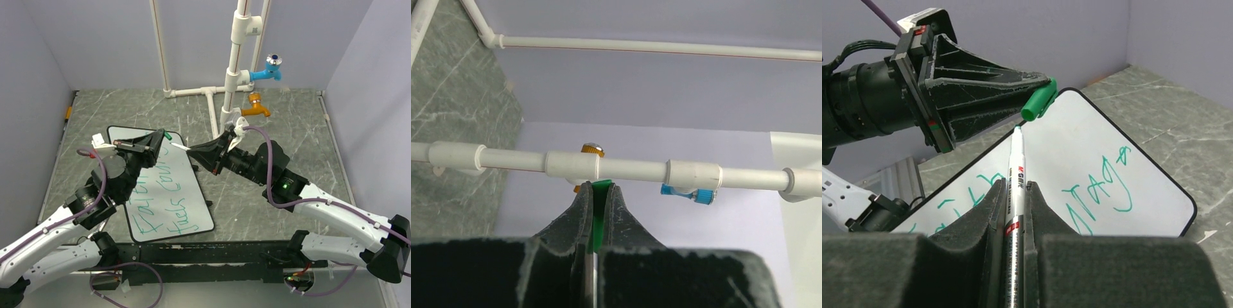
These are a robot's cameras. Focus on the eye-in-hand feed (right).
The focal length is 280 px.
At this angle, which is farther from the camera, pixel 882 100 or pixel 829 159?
pixel 829 159

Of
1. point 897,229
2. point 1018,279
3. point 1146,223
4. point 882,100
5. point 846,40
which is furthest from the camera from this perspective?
point 846,40

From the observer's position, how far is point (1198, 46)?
2.101 ft

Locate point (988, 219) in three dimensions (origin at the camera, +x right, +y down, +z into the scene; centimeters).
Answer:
(-1.3, 2.2, 9.3)

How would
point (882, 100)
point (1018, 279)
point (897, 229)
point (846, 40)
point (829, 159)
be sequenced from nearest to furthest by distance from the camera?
point (1018, 279)
point (882, 100)
point (829, 159)
point (897, 229)
point (846, 40)

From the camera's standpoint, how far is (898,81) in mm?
186

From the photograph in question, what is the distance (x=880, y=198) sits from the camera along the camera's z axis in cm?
44.2

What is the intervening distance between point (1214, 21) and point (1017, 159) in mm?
648

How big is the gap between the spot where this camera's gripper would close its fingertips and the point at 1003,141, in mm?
277

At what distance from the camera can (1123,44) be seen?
0.845 metres

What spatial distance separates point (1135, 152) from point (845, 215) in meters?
0.459

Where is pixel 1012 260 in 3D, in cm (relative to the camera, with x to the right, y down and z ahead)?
(-0.5, 3.6, 9.5)

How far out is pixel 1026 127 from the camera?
1.433ft

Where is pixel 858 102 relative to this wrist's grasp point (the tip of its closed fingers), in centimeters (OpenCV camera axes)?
(-12.0, -5.6, 5.6)

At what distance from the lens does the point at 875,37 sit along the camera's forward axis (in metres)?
0.557

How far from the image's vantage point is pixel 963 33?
2.054ft

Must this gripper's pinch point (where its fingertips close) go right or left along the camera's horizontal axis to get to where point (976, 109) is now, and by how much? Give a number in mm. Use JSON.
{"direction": "left", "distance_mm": 32}

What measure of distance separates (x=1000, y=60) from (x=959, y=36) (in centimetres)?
11.9

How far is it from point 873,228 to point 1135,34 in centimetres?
81.1

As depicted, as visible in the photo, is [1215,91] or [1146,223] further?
[1215,91]

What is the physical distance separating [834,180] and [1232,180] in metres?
0.674

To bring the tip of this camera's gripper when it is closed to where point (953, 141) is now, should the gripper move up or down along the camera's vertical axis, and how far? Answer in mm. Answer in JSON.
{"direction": "up", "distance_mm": 28}

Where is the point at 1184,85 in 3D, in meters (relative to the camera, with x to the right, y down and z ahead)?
(0.410, -0.179, 0.721)

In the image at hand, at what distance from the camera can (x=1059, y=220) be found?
0.093 m

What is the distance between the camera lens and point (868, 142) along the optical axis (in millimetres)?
681

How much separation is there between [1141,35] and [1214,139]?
37.1cm

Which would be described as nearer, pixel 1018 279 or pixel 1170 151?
pixel 1018 279
